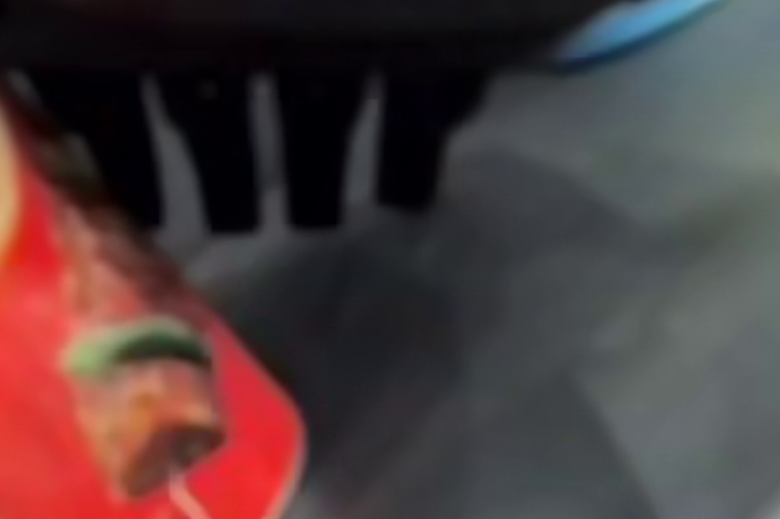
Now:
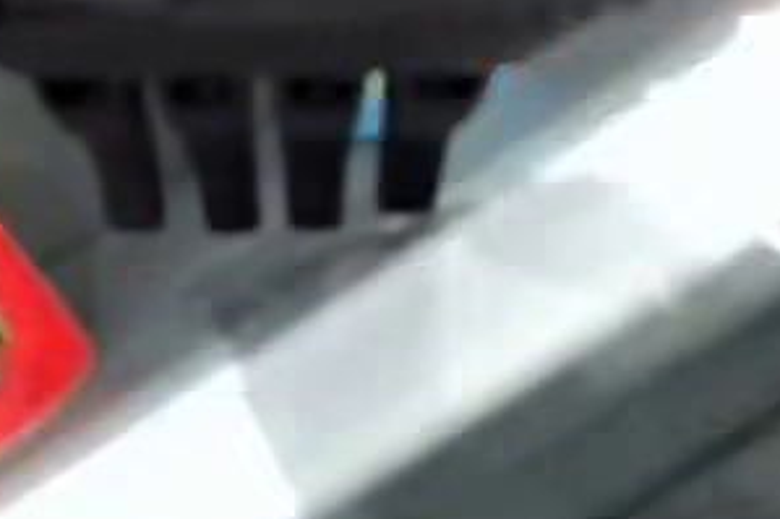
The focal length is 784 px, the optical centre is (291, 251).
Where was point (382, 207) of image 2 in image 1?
on the gripper
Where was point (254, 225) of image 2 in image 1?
on the gripper
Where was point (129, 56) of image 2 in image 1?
on the gripper
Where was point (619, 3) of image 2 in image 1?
on the gripper
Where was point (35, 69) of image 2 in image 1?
on the gripper
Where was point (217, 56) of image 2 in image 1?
on the gripper
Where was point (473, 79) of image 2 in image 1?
on the gripper
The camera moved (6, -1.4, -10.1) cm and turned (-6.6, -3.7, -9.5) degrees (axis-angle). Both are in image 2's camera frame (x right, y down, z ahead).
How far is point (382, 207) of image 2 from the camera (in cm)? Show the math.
Same point in image 1: it moves with the camera, so can't triangulate
Estimated depth ≈ 11.8 cm
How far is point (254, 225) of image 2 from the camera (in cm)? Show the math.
Same point in image 1: it moves with the camera, so can't triangulate
Estimated depth ≈ 12.6 cm
